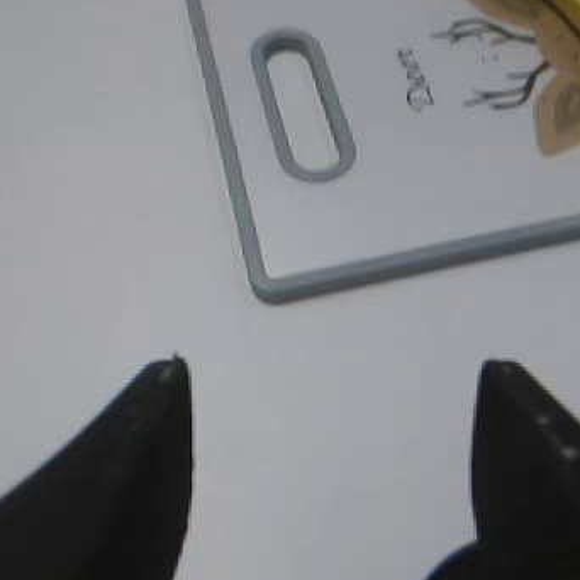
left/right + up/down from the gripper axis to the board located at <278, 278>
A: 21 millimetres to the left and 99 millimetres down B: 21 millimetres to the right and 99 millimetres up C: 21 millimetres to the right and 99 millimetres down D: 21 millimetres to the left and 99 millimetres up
A
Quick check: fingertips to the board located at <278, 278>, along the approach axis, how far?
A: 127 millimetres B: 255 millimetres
B
